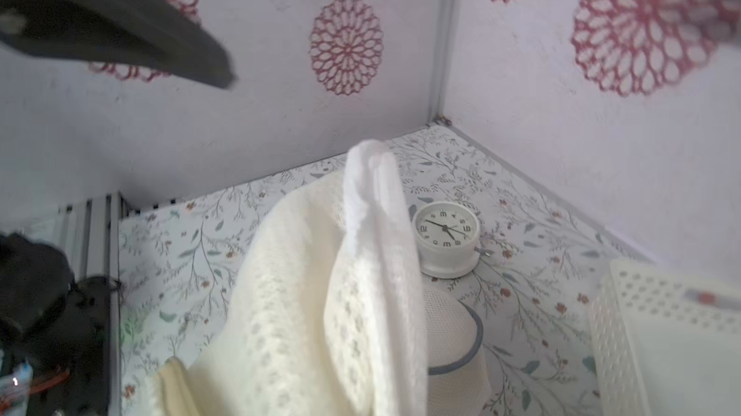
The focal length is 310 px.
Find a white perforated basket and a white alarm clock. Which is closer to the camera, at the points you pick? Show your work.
White perforated basket: at (713, 357), depth ≈ 38.4 cm
White alarm clock: at (444, 222), depth ≈ 48.3 cm
Depths: 38.4 < 48.3
Closer to the camera: white perforated basket
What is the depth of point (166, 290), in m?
0.447
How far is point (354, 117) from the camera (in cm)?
75.3
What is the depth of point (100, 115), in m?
0.514
